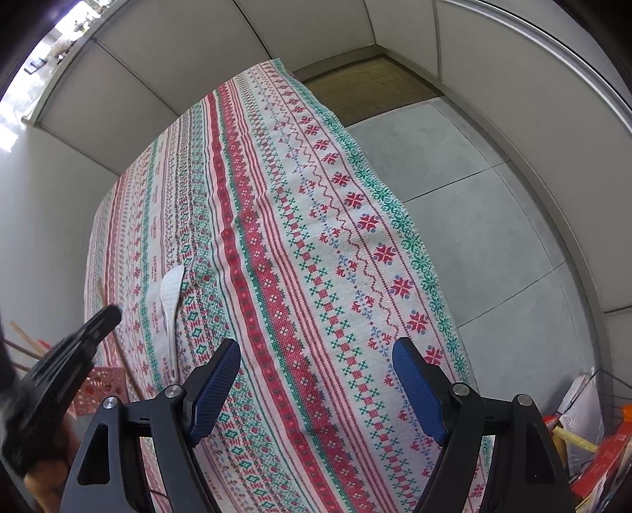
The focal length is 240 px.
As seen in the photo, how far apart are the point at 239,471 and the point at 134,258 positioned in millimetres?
328

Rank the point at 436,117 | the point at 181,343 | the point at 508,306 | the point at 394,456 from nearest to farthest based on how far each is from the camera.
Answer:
the point at 394,456
the point at 181,343
the point at 508,306
the point at 436,117

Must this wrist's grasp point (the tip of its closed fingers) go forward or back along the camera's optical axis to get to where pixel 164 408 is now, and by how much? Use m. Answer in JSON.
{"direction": "back", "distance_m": 0.068}

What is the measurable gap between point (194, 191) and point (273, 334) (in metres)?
0.22

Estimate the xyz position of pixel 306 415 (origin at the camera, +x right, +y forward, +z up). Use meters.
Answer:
(-0.009, 0.171, -0.110)

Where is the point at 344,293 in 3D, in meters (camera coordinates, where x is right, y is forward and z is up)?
(0.020, 0.183, -0.012)

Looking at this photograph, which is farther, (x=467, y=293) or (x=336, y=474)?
(x=467, y=293)

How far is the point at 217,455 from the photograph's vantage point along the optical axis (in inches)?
7.29

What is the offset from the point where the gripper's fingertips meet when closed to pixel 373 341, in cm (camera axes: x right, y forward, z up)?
(4.0, 3.9, -1.0)

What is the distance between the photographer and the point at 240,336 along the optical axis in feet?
0.67

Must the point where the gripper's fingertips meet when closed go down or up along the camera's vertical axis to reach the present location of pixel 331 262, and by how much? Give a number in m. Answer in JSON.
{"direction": "up", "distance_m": 0.048}

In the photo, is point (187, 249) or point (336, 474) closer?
point (336, 474)

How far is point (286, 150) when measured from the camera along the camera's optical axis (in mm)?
240

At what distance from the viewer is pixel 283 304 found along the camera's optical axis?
19.7 cm

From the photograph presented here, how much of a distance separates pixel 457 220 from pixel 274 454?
0.53 metres

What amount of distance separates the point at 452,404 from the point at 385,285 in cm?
11.4

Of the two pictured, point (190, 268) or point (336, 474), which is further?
point (190, 268)

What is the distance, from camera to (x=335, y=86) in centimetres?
68.3

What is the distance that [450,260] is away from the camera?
453 millimetres

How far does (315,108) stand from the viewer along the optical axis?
0.823ft

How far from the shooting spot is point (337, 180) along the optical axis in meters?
0.21

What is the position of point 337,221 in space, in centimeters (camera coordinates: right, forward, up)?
(1.7, 19.7, 4.6)

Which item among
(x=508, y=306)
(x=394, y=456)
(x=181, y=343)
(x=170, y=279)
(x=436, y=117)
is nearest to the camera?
(x=394, y=456)

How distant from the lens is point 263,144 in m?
0.26

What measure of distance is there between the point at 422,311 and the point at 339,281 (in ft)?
0.22

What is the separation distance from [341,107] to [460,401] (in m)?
0.83

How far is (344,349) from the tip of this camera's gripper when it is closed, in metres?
0.05
